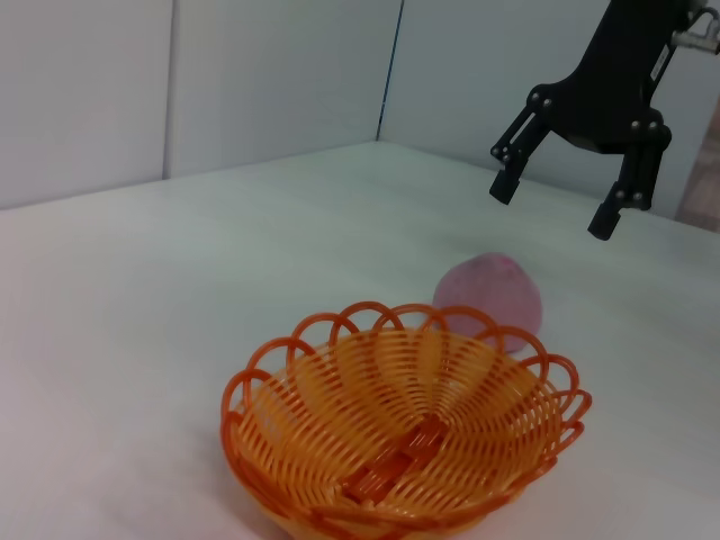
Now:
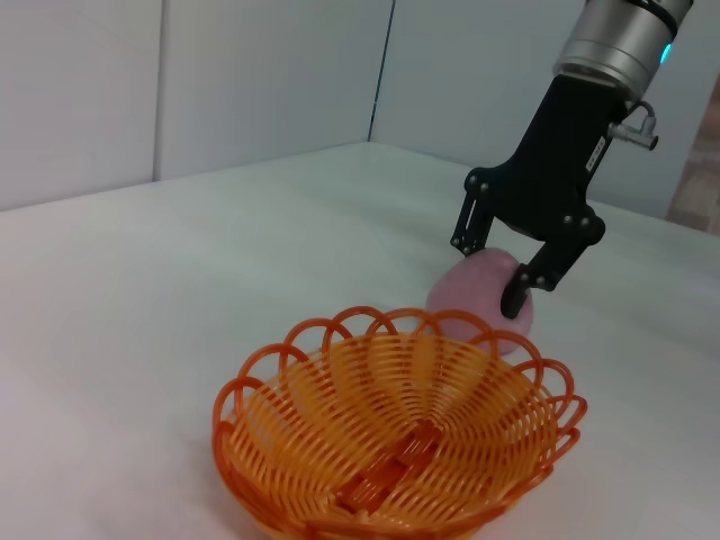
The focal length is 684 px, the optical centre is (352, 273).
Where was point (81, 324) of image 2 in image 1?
[92, 317]
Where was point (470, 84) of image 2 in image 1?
[479, 84]
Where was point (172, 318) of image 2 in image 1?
[181, 313]
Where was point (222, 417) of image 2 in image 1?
[230, 408]
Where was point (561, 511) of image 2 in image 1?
[564, 505]
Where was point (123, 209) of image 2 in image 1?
[133, 206]
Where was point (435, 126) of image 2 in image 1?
[444, 126]
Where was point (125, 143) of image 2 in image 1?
[136, 140]
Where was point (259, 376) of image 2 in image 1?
[266, 368]
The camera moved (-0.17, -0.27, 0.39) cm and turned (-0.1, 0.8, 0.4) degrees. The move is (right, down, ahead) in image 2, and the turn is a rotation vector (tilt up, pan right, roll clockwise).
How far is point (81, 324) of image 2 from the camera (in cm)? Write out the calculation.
Match in image 1: (92, 317)
Lens distortion: small
Without the rotation = (92, 317) rotated by (0.1, -0.8, -0.4) degrees = (81, 318)
Shift in y = 318 − 324 = -6 px, too small to triangulate
Estimated depth ≈ 37.2 cm
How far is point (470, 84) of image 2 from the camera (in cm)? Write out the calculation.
Match in image 1: (479, 84)
Lens distortion: small
Without the rotation = (479, 84) rotated by (0.1, -0.8, -0.4) degrees = (468, 82)
Shift in x = 468 − 470 = -2 px, too small to triangulate
Estimated depth ≈ 84.6 cm
